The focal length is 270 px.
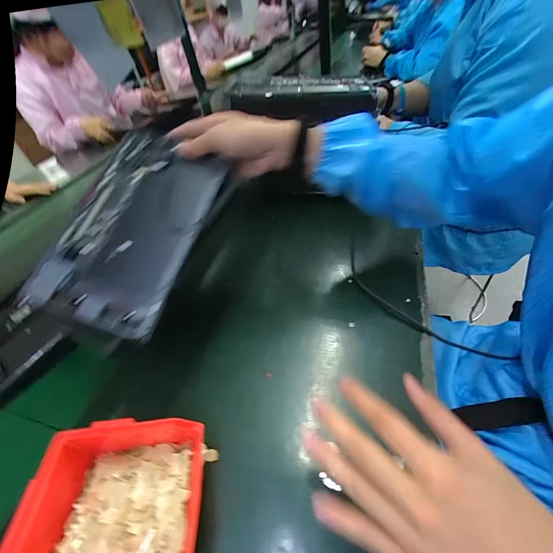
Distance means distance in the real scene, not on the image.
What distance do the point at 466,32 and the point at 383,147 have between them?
411mm

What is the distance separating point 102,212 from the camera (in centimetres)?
33.9

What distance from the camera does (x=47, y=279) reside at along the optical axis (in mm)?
302

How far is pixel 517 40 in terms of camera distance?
0.415 metres

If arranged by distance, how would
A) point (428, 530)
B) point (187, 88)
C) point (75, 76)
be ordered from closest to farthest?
1. point (428, 530)
2. point (75, 76)
3. point (187, 88)

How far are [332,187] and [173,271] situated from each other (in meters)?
0.215

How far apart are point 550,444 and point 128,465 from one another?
447mm

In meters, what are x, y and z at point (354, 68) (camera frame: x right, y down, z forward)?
(0.344, -0.918, 1.210)

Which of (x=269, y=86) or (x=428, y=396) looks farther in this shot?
(x=269, y=86)

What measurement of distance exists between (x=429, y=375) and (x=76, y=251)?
432mm

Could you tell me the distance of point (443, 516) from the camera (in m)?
0.159

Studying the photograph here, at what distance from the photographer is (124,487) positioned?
25.6 centimetres

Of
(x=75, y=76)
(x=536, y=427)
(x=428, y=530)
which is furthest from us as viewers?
(x=75, y=76)

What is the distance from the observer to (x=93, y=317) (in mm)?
282

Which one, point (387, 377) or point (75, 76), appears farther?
point (75, 76)

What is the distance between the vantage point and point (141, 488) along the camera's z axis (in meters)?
0.254

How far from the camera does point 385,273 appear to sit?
455 mm

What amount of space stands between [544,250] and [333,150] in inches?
8.94

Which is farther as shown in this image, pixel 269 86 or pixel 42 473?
pixel 269 86

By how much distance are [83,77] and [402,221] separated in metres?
1.590

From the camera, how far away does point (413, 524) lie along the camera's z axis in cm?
16.7

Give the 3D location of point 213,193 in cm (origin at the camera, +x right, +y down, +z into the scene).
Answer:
(-7.6, -9.9, 32.8)

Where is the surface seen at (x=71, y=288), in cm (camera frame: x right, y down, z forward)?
(-22.3, 1.3, 29.9)
